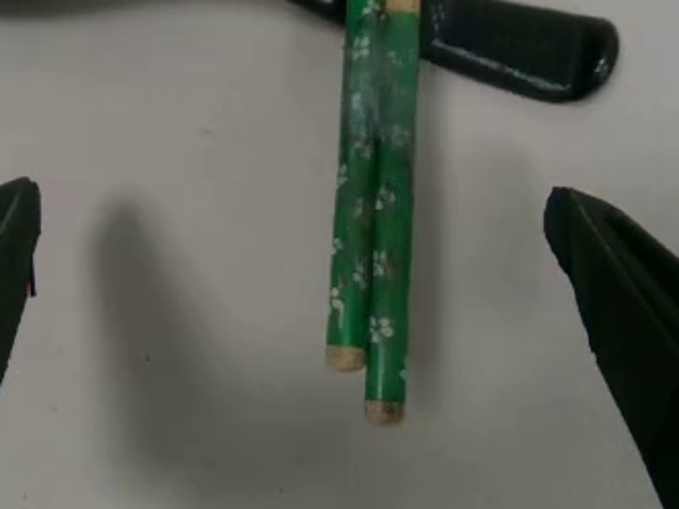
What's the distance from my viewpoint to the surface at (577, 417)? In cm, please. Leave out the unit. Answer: 18.4
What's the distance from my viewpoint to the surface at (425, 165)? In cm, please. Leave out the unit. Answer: 18.7
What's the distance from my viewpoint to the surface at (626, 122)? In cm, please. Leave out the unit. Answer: 19.7
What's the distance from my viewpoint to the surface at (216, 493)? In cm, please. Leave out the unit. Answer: 16.8
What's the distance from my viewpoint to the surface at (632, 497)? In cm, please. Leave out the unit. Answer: 18.3
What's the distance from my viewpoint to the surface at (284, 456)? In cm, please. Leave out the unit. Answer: 17.2
